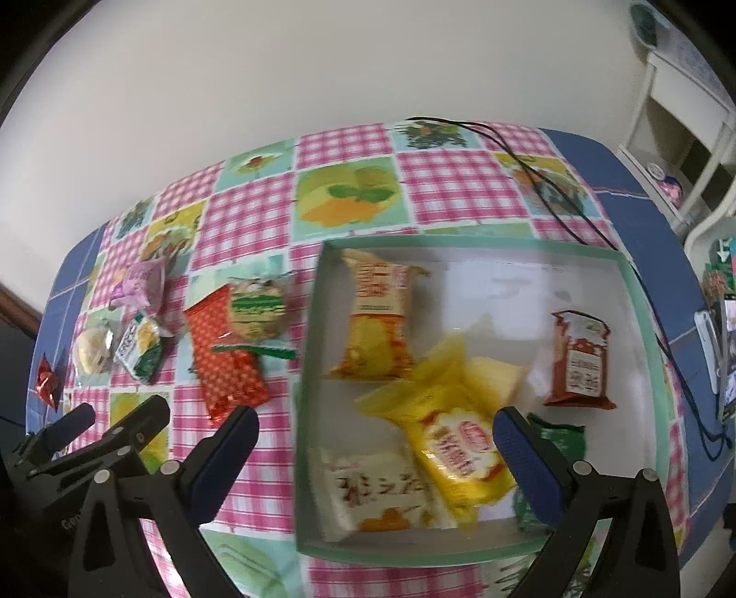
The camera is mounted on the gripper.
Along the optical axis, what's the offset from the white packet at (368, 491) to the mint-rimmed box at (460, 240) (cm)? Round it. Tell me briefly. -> 7 centimeters.
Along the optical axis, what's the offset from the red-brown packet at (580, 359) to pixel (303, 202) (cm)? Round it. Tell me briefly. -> 11 centimeters.
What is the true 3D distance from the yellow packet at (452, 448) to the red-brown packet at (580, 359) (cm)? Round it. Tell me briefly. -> Straight line: 12 centimeters.
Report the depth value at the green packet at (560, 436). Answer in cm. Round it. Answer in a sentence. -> I'd say 14 centimeters.
